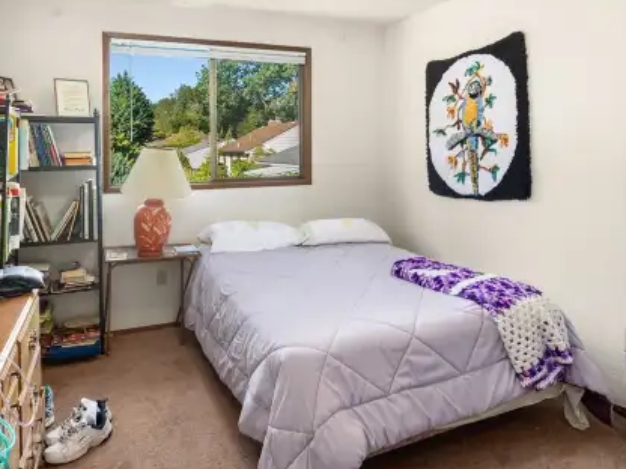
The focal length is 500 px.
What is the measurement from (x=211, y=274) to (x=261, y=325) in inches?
38.9

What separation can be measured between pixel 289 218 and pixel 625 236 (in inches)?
91.6

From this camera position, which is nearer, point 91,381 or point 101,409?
point 101,409

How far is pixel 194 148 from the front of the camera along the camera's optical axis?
3.84 metres

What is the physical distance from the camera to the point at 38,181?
10.7ft

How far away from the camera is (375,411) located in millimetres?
1906

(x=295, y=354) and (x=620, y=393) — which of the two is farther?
(x=620, y=393)

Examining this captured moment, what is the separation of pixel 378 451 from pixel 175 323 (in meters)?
2.25

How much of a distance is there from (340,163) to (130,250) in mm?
1828

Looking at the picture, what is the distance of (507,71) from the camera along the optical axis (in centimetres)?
308

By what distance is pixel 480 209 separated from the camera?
3397 millimetres

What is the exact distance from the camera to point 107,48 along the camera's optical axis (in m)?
3.38

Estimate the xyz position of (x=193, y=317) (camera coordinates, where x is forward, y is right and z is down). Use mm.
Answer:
(3352, -796, 550)

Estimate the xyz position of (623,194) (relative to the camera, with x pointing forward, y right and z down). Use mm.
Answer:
(2529, 1530, -200)

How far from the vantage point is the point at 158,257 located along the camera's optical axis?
3289 mm

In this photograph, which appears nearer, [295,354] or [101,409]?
[295,354]

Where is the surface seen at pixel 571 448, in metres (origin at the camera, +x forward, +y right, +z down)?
(2.29, 1.12, 0.93)

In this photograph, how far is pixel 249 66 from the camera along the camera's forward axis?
3.93 metres

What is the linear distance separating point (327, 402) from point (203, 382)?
4.22 feet

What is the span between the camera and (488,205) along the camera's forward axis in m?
3.33

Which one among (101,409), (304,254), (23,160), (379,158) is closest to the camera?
(101,409)

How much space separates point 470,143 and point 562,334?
4.88 feet

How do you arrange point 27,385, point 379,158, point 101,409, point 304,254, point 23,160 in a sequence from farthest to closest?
point 379,158 > point 304,254 > point 23,160 > point 101,409 > point 27,385
